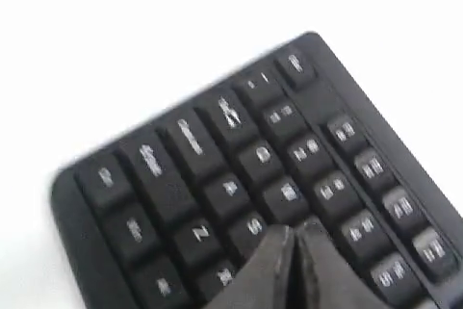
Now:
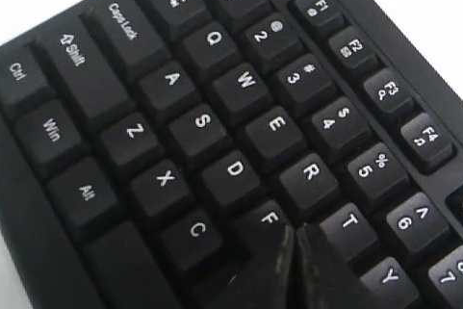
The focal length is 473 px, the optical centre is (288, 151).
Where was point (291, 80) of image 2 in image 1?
[323, 192]
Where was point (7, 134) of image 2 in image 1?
[95, 228]
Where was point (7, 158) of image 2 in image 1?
[94, 249]
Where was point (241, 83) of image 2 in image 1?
[283, 193]
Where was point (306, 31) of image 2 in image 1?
[335, 149]
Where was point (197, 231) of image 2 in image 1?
out of view
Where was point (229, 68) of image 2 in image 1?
[274, 179]
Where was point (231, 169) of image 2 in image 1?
hidden
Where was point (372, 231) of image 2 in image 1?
out of view
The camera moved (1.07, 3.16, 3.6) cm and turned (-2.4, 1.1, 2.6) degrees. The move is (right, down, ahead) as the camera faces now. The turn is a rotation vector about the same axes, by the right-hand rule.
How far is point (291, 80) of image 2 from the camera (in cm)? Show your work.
Match in image 1: (323, 192)
Lens distortion: small
Without the rotation = (323, 192) rotated by (2.4, -1.1, -2.6) degrees = (315, 171)
Shift in y = 171 - 80 = 91 px
Pixels from centre = 171 - 151 = 20 px
Depth = (focal length * move down - pixels from centre * move ahead) / shift = (473 * 3.16 - 20 * 3.6) / 91 = (1494.68 - 72) / 91 = 1422.68 / 91 = 15.6 cm
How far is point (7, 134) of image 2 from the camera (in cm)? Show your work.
Match in image 1: (95, 228)
Lens distortion: small
Without the rotation = (95, 228) rotated by (2.4, -1.1, -2.6) degrees = (89, 217)
Shift in y = 217 - 134 = 83 px
Pixels from centre = 217 - 151 = 66 px
Depth = (focal length * move down - pixels from centre * move ahead) / shift = (473 * 3.16 - 66 * 3.6) / 83 = (1494.68 - 237.6) / 83 = 1257.08 / 83 = 15.1 cm
